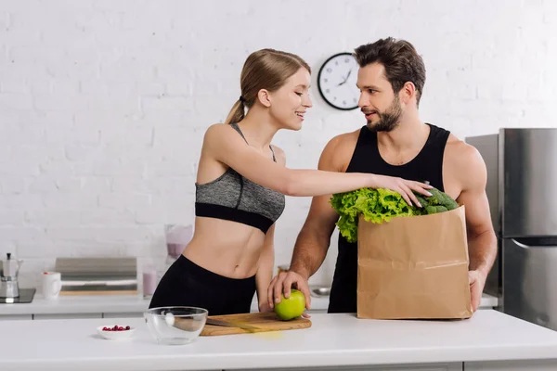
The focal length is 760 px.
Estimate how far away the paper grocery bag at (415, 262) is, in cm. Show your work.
Endpoints: (357, 262), (468, 262)
Physical size ≈ 29.4 cm
Size in pixels = 468 - 357 = 111 px
Depth = focal length × physical size / size in pixels = 760 × 29.4 / 111 = 201.3 cm
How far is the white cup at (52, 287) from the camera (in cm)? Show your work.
Endpoints: (51, 271), (51, 299)
Physical size ≈ 12.4 cm
Size in pixels = 299 - 271 = 28 px
Depth = focal length × physical size / size in pixels = 760 × 12.4 / 28 = 336.6 cm
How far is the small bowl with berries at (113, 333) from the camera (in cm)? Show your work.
Endpoints: (98, 332), (134, 331)
Physical size ≈ 8.5 cm
Size in pixels = √((134 - 98)² + (332 - 331)²) = 36 px
Depth = focal length × physical size / size in pixels = 760 × 8.5 / 36 = 179.4 cm
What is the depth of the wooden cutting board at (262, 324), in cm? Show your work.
Endpoints: (203, 328), (310, 320)
Physical size ≈ 28.0 cm
Size in pixels = √((310 - 203)² + (328 - 320)²) = 107 px
Depth = focal length × physical size / size in pixels = 760 × 28.0 / 107 = 198.9 cm
